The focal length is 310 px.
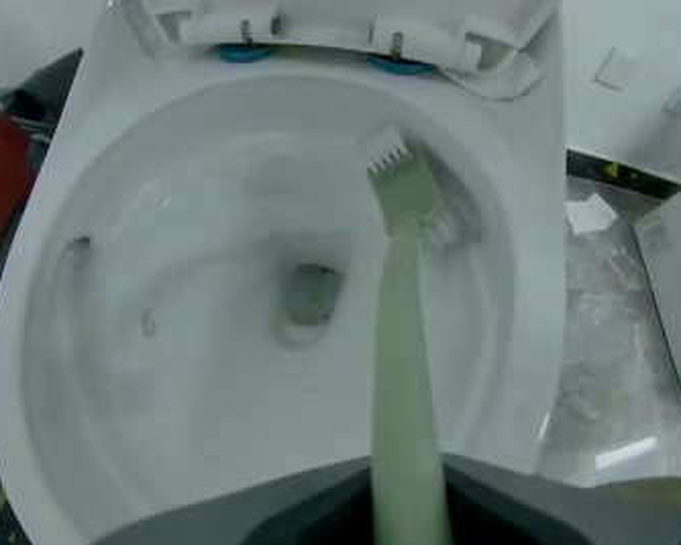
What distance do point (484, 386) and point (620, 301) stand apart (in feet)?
2.311

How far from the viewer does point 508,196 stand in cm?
17.8

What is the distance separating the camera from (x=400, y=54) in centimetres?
22.4

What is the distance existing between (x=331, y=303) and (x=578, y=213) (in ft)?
2.418

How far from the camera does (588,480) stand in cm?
38.6

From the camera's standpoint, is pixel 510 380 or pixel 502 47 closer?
pixel 510 380

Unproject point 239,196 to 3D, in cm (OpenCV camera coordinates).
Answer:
(-10.0, -7.4, 30.3)

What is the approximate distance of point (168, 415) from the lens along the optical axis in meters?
0.219

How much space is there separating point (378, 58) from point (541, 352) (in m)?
0.257

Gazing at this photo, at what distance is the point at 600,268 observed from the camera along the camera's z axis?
603mm

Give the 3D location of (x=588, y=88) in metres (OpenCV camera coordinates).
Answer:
(0.541, -0.448, 0.520)

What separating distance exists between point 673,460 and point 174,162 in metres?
1.051

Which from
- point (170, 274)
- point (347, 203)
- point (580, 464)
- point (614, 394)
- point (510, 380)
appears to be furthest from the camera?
point (614, 394)

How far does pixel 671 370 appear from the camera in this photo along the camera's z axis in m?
0.470

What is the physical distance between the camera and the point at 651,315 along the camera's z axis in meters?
0.541

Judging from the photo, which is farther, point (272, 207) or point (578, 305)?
point (578, 305)

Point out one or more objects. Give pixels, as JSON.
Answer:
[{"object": "brush", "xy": [400, 356]}]

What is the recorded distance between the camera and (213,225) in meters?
0.295
